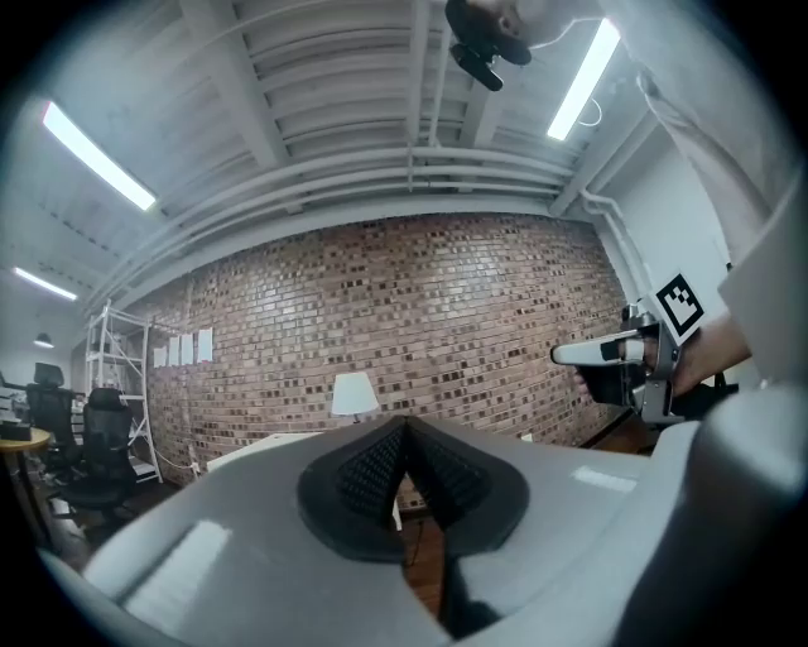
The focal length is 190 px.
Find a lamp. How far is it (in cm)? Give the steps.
Position in the image: (355, 396)
Edge pixels: (353, 416), (358, 372)
Span in pixels = √((358 - 353)² + (416 - 372)²) = 44 px
True span ≈ 19.1 cm
Depth = focal length · true span / span in pixels = 190 · 19.1 / 44 = 82.5 cm
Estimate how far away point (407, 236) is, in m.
1.534
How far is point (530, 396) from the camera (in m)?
1.239
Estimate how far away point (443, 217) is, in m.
1.609
